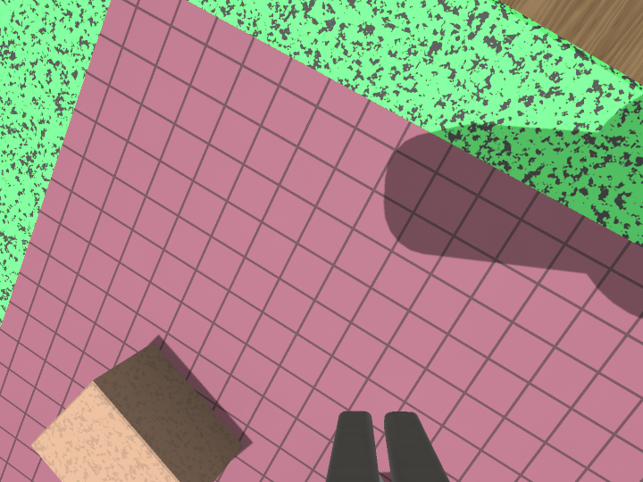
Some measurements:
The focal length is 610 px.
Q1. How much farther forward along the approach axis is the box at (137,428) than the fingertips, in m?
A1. Close to 0.11 m.

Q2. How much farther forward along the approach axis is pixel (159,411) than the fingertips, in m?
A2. Close to 0.12 m.

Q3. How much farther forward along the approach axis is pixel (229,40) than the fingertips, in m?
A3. Close to 0.15 m.

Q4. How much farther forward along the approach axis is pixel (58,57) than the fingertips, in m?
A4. Close to 0.18 m.

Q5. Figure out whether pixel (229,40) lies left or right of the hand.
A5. It's left for pixel (229,40).

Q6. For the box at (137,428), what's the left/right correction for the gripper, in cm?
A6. Approximately 9 cm to the left.

